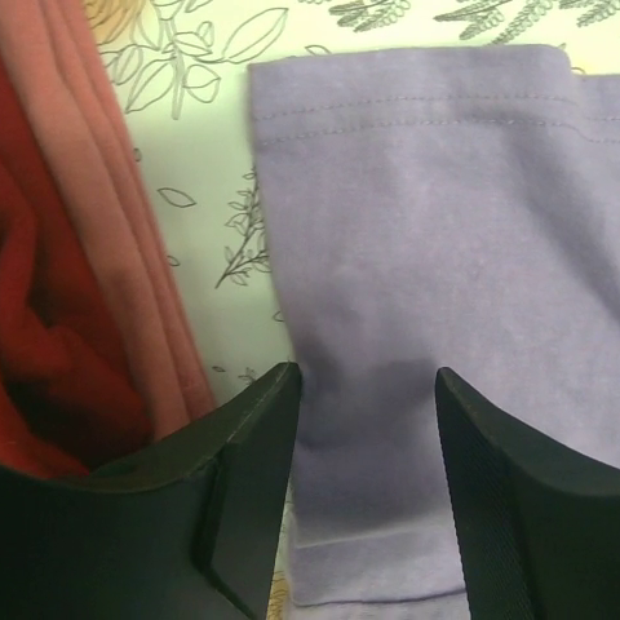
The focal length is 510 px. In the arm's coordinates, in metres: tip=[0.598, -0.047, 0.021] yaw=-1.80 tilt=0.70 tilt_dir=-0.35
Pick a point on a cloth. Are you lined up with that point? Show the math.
Cloth: pixel (44, 38)
Where the gripper would land if it went straight down: (362, 371)
Error right in the image ≈ -0.072 m
Error up in the image ≈ 0.085 m
Image right, in the arm's axes = (cos(yaw), sin(yaw)) = (cos(-1.80), sin(-1.80)) = (-0.227, -0.974)
Image up, in the arm's axes = (-sin(yaw), cos(yaw)) = (0.974, -0.227)
Move = error right × image right + error up × image up = -0.072 × (-0.227, -0.974) + 0.085 × (0.974, -0.227) = (0.099, 0.051) m
Target = tip + move = (0.598, -0.047) + (0.099, 0.051) = (0.697, 0.004) m
Length of the move = √(0.099² + 0.051²) = 0.111 m
Lined up (within 0.02 m)? 0.111 ≥ 0.02, so no
